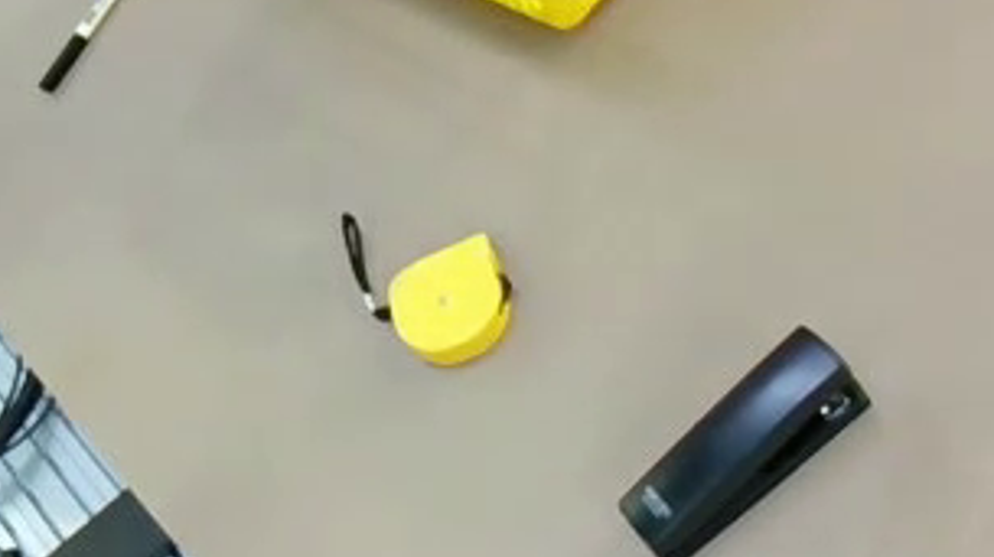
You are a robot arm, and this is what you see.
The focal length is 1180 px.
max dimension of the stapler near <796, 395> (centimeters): 11
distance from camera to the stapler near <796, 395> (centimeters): 47
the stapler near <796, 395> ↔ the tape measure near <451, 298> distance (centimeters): 19
